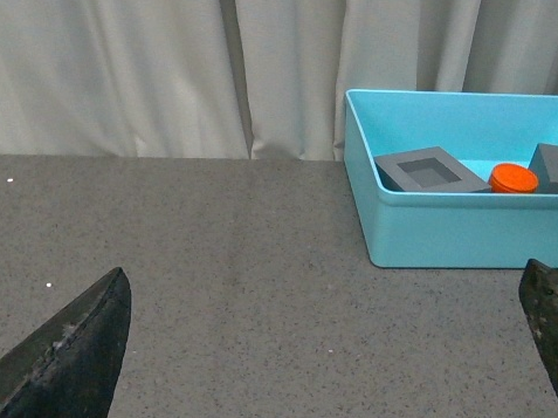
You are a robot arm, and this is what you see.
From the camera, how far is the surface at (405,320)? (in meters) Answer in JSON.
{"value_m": 0.433}
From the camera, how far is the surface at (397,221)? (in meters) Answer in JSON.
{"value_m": 0.440}
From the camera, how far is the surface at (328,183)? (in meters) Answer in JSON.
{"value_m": 0.620}
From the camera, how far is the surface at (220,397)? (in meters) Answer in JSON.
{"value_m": 0.364}
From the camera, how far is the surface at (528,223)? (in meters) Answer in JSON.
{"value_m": 0.446}
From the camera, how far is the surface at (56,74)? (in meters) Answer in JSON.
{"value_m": 0.570}
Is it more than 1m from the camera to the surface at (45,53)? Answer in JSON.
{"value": false}
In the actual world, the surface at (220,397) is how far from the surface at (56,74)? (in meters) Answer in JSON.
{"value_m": 0.440}
